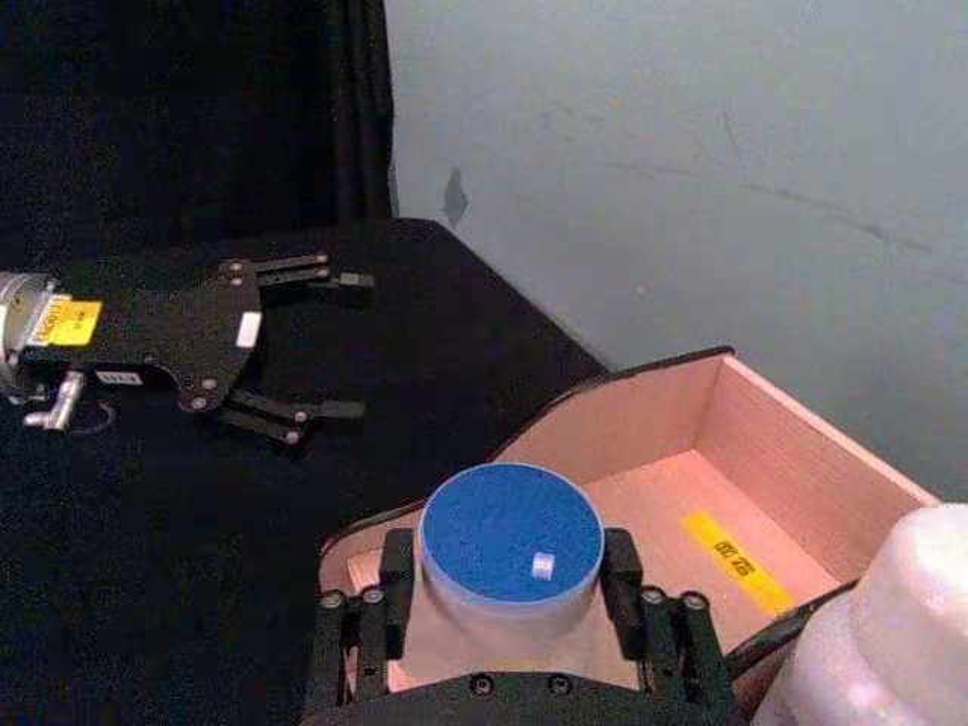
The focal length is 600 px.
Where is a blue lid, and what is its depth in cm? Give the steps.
Position in the image: (508, 530)
Edge pixels: (421, 533), (602, 533)
Apparent size = 602 − 421 = 181 px
Actual size ≈ 4.5 cm
Depth = focal length × actual size ÷ apparent size = 600 × 4.5 ÷ 181 = 14.9 cm
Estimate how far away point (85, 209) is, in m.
0.733
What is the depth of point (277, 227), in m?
0.858
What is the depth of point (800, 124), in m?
0.300
